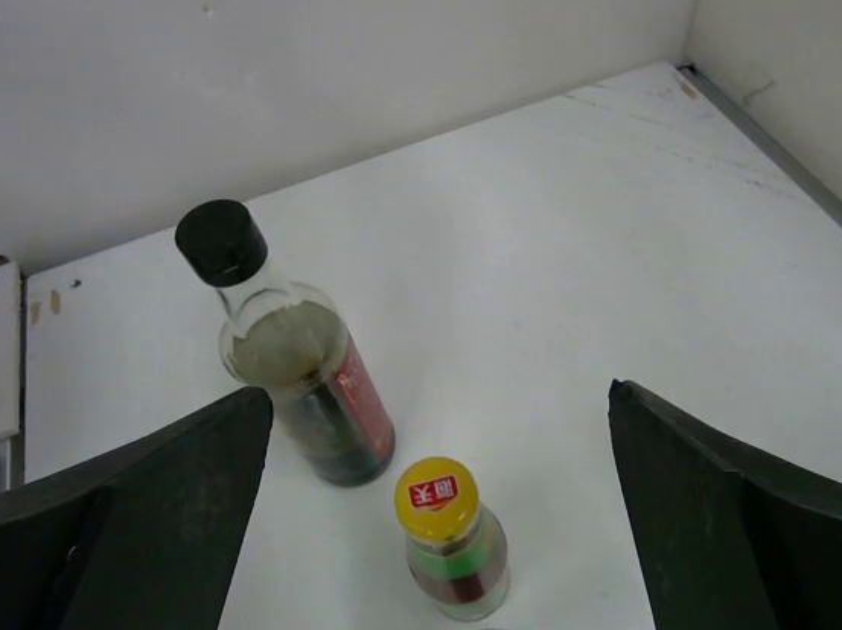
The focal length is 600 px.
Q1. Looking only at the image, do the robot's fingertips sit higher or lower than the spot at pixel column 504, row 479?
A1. higher

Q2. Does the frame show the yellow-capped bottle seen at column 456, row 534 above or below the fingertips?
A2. below

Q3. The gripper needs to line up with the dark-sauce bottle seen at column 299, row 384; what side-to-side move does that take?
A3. 7.4 centimeters to the left

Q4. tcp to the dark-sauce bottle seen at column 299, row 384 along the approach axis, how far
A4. 8.6 centimeters

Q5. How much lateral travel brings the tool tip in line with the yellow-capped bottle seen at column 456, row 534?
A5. 0.4 centimeters to the right

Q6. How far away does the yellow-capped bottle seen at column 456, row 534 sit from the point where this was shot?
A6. 22.8 centimeters

